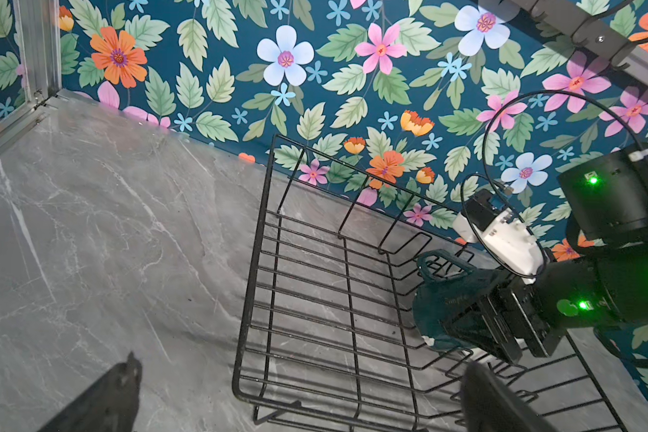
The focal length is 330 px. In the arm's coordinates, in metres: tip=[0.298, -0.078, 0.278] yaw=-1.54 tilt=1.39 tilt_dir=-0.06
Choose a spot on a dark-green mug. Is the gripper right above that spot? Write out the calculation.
Dark-green mug: pixel (444, 309)
Where the gripper would land: below the picture
Offset right in the picture: about 0.254 m
Offset up in the picture: about 0.178 m
Picture right, in the arm's axes = (cos(yaw), sin(yaw)) = (cos(-1.54), sin(-1.54)) = (0.031, -1.000)
Picture up, in the arm's axes = (-sin(yaw), cos(yaw)) = (1.000, 0.031)
Move = offset right * picture right + offset up * picture up = 0.254 * (0.031, -1.000) + 0.178 * (1.000, 0.031) = (0.186, -0.248) m
Goal = tip + move = (0.298, -0.078) + (0.186, -0.248) = (0.484, -0.326) m
Length of the move = sqrt(0.186^2 + (-0.248)^2) = 0.310 m
Lined up (within 0.02 m)? 0.310 >= 0.02, so no
